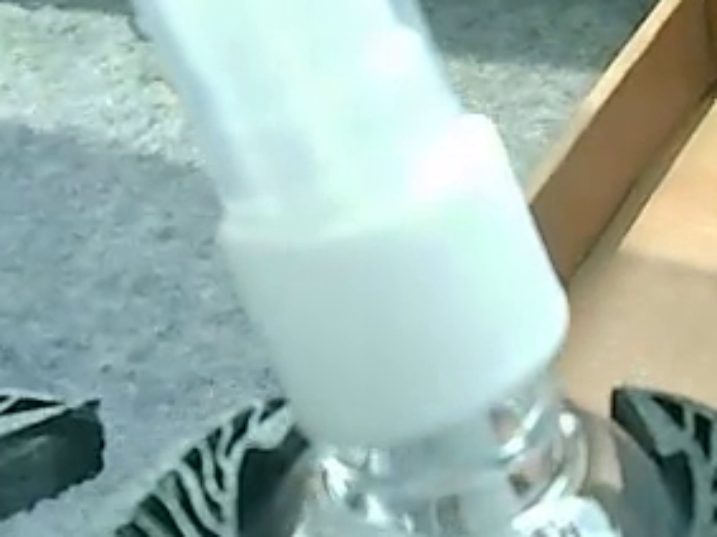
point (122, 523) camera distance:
9.8 centimeters.
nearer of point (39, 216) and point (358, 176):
Point (358, 176).
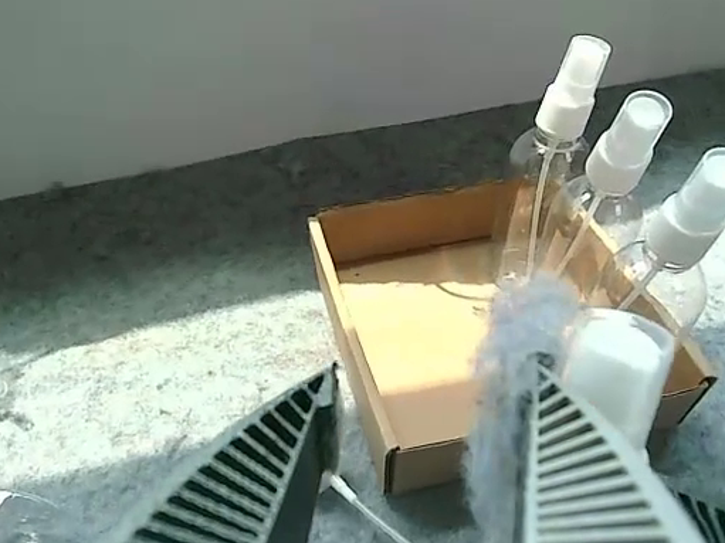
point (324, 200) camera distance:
43.4 centimeters.
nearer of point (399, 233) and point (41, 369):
Point (41, 369).
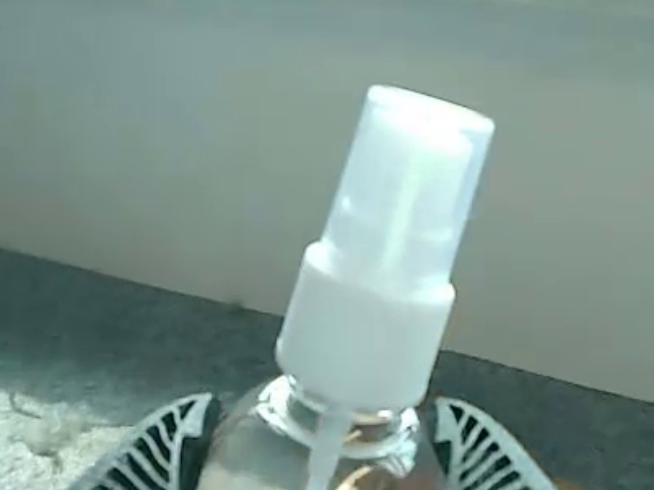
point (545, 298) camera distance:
46.3 centimeters.
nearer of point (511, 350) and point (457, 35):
Point (457, 35).
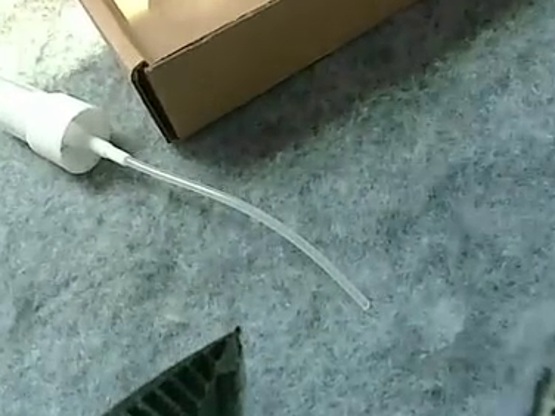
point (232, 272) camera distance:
20.7 centimeters.
